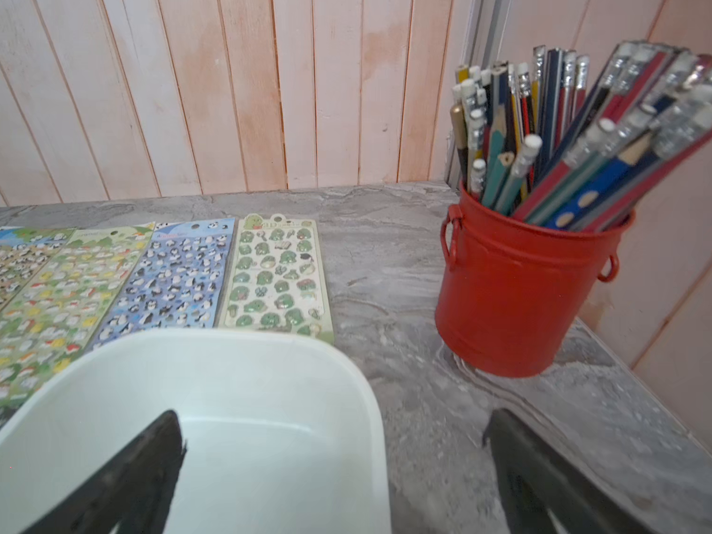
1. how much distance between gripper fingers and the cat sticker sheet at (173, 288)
approximately 27.2 cm
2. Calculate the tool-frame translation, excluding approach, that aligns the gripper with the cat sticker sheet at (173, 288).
16.5 cm to the left; 8.5 cm down
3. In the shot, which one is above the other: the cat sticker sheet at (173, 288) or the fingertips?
the cat sticker sheet at (173, 288)
